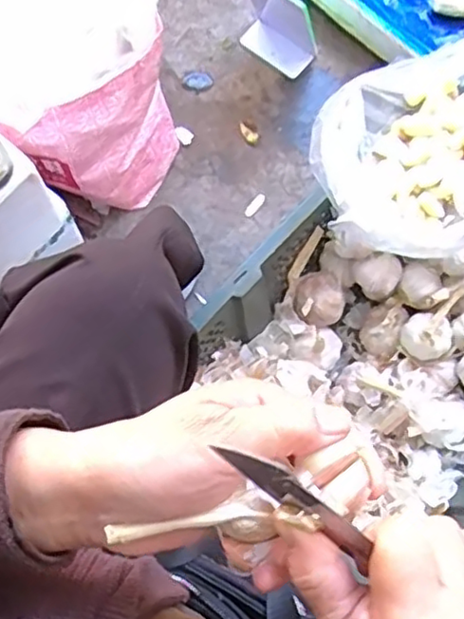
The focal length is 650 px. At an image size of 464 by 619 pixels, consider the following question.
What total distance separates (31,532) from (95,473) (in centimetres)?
4.6

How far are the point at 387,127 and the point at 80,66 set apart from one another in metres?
0.377

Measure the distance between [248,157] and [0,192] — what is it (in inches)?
16.95

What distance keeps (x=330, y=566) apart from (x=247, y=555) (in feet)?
0.136

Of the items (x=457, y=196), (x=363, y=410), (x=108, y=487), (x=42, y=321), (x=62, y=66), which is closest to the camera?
(x=108, y=487)

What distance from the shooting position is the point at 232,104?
3.415 feet

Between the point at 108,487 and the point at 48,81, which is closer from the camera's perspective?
the point at 108,487

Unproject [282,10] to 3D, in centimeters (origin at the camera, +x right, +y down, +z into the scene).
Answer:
(7.8, -45.9, 108.3)

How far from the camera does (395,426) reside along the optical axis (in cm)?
70.0

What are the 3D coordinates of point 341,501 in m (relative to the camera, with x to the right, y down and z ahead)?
(0.044, 0.078, 0.255)

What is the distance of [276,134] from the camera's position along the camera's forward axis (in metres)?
1.023

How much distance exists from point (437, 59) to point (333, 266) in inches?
8.92

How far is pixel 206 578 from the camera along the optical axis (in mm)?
438

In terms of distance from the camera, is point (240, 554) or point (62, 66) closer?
point (240, 554)

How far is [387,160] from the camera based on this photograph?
2.186 ft

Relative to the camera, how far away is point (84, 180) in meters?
0.875

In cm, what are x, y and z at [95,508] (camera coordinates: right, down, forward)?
(-5.5, 8.0, 25.1)

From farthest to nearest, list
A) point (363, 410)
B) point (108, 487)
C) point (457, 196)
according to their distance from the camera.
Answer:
point (363, 410), point (457, 196), point (108, 487)

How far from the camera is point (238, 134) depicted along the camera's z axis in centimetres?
101.8

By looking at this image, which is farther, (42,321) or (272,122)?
(272,122)

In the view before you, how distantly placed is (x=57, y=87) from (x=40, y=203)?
0.170m

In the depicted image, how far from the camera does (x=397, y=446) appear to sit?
702 mm

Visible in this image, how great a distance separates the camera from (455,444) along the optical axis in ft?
2.279
